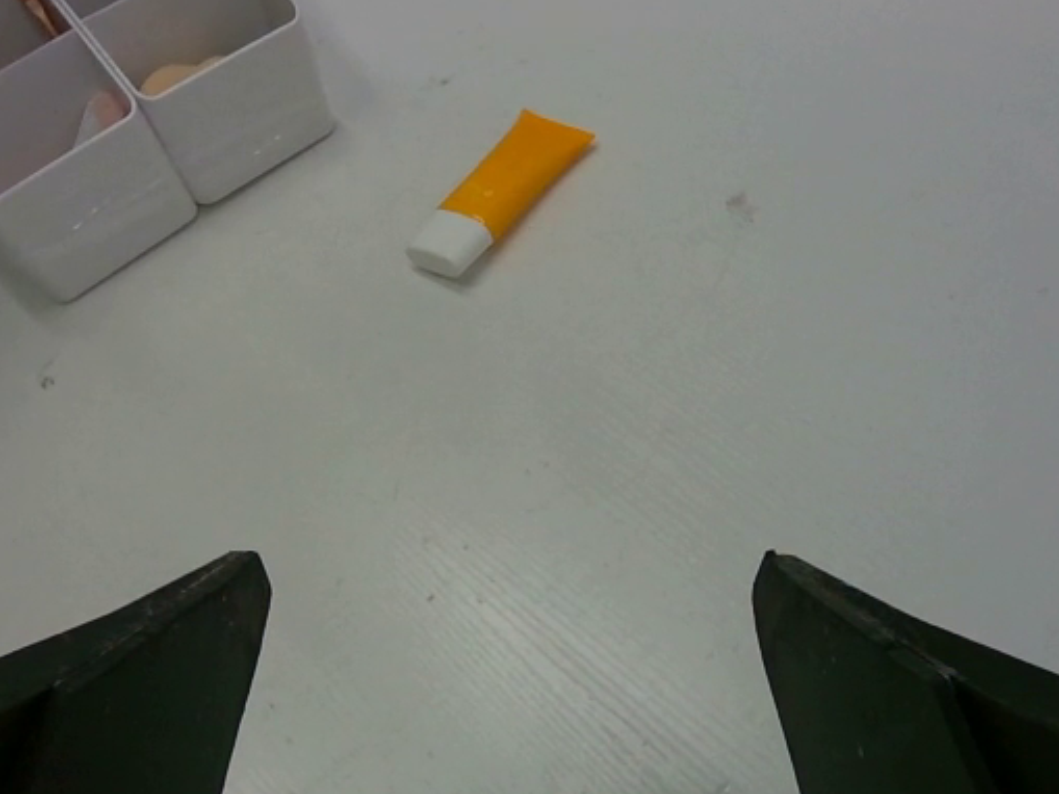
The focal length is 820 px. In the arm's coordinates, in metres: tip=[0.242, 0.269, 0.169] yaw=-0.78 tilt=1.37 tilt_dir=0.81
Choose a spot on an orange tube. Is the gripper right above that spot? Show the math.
Orange tube: at (517, 173)
Spot straight below the gripper: (562, 741)
Offset right in the image: about -0.013 m
Offset up in the image: about 0.270 m
Image right, in the arm's axes = (cos(yaw), sin(yaw)) = (cos(-0.78), sin(-0.78)) = (0.711, -0.703)
Image up, in the arm's axes = (-sin(yaw), cos(yaw)) = (0.703, 0.711)
Move = offset right * image right + offset up * image up = -0.013 * (0.711, -0.703) + 0.270 * (0.703, 0.711) = (0.181, 0.201) m
New position = tip + move = (0.242, 0.269) + (0.181, 0.201) = (0.423, 0.470) m
Length of the move = sqrt(0.181^2 + 0.201^2) = 0.270 m
Lined up (within 0.02 m)? 0.270 >= 0.02, so no
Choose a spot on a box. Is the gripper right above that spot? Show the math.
Box: at (75, 221)
Spot straight below the gripper: (562, 741)
Offset right in the image: about -0.227 m
Offset up in the image: about 0.240 m
Image right, in the arm's axes = (cos(yaw), sin(yaw)) = (cos(-0.78), sin(-0.78)) = (0.711, -0.703)
Image up, in the arm's axes = (-sin(yaw), cos(yaw)) = (0.703, 0.711)
Move = offset right * image right + offset up * image up = -0.227 * (0.711, -0.703) + 0.240 * (0.703, 0.711) = (0.007, 0.330) m
New position = tip + move = (0.242, 0.269) + (0.007, 0.330) = (0.249, 0.599) m
Length of the move = sqrt(0.007^2 + 0.330^2) = 0.330 m
Lined up (within 0.02 m)? 0.330 >= 0.02, so no
